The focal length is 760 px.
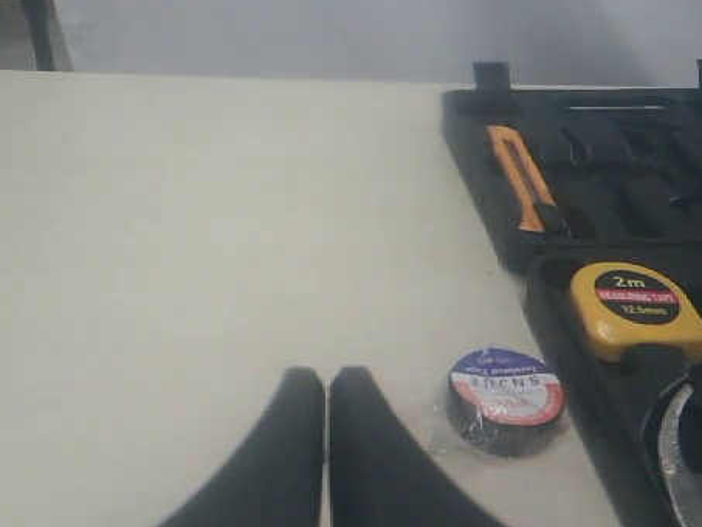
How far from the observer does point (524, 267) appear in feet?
1.365

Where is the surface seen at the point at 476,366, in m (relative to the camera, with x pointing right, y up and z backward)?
(0.057, -0.047, -0.351)

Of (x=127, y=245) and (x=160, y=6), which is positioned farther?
(x=160, y=6)

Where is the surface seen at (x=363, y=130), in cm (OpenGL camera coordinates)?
(0.9, 9.5, -54.0)

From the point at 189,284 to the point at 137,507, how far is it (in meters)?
0.131

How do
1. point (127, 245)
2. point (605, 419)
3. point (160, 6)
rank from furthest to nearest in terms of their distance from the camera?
point (160, 6), point (127, 245), point (605, 419)

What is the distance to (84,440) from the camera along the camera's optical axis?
1.136ft

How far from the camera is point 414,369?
1.238 feet

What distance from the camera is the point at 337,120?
55.1 cm

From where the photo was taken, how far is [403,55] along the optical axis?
73.7 cm

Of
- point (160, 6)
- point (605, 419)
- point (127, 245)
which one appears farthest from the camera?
point (160, 6)

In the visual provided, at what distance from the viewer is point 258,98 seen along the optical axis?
0.572 metres

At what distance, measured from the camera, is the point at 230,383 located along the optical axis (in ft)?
1.210

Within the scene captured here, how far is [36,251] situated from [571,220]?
0.306 m

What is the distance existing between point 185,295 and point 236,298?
2.8 centimetres

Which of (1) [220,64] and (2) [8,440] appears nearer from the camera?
(2) [8,440]

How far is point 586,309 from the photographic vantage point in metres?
0.361

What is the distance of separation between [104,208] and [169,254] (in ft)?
0.214

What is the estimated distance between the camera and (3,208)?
0.467 m

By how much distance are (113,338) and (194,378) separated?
0.171 ft

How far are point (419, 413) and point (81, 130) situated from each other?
32.8 centimetres

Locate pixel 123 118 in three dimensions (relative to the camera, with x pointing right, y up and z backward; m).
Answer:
(-0.166, 0.105, -0.548)
